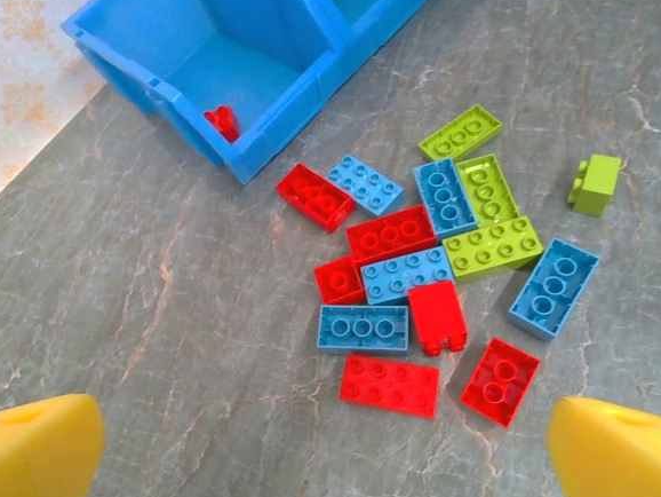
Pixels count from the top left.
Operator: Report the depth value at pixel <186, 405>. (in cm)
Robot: It's 34.8cm away.
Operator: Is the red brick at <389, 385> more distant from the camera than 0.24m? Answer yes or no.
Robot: yes
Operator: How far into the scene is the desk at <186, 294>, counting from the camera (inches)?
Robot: It's roughly 15.5in from the lens.
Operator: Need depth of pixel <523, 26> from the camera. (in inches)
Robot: Maybe 17.2in.
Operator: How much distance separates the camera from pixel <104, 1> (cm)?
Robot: Somewhere near 44.1cm.
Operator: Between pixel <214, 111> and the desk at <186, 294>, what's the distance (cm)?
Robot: 19.1cm or so.
